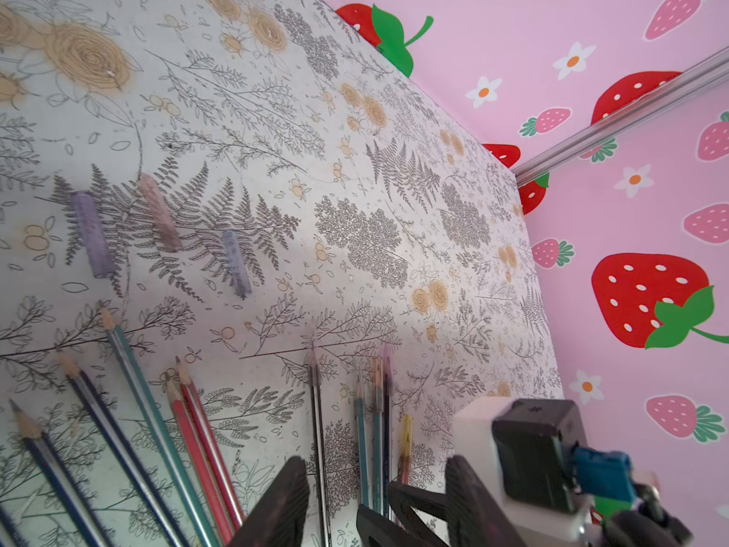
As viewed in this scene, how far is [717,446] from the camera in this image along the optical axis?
0.454 meters

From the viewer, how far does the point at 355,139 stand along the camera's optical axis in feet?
1.220

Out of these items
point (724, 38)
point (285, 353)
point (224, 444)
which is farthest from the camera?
point (724, 38)

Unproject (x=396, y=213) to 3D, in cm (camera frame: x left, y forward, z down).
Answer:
(-3.9, 38.3, -6.6)

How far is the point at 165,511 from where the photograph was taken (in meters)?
0.167

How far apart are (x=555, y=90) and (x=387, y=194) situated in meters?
0.437

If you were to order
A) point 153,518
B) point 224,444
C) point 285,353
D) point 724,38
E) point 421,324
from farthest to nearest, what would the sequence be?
1. point 724,38
2. point 421,324
3. point 285,353
4. point 224,444
5. point 153,518

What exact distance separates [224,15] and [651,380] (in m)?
0.776

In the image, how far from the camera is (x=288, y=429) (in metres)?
0.224

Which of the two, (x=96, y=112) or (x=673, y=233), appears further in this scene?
(x=673, y=233)

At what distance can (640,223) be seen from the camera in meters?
0.578

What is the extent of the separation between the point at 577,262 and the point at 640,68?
0.332 meters

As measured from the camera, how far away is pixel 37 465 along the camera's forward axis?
14.7 cm

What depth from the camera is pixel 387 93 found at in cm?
44.5

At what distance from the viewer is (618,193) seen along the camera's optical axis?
24.23 inches

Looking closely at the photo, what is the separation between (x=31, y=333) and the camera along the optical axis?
16.0 centimetres

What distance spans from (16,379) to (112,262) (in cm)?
6.4

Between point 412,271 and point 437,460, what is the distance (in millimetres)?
190

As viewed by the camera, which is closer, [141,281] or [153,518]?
[153,518]

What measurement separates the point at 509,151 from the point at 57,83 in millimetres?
730

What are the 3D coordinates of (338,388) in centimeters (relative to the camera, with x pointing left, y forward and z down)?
(2.1, 26.1, 8.9)

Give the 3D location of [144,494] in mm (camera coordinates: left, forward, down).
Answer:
(112, 164, 106)

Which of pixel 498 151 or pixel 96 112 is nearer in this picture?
pixel 96 112
